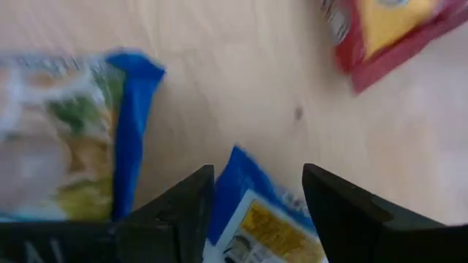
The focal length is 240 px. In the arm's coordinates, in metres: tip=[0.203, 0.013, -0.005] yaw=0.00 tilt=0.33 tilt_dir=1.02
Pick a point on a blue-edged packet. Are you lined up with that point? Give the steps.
Blue-edged packet: at (257, 218)
Spot straight below the gripper: (257, 172)
Offset right in the picture ~ -0.005 m
Offset up in the picture ~ -0.014 m
Picture right, in the arm's axes = (cos(yaw), sin(yaw)) = (cos(0.00), sin(0.00)) = (1.000, 0.000)
Picture up, in the arm's axes = (-sin(yaw), cos(yaw)) = (0.000, 1.000)
Move = offset right * picture right + offset up * picture up = -0.005 * (1.000, 0.000) + (-0.014) * (0.000, 1.000) = (-0.005, -0.014) m
Target = tip + move = (0.203, 0.013) + (-0.005, -0.014) = (0.198, -0.001) m
Distance to move = sqrt((-0.005)**2 + (-0.014)**2) = 0.015 m
Lined up (within 0.02 m)? 0.015 < 0.02, so yes
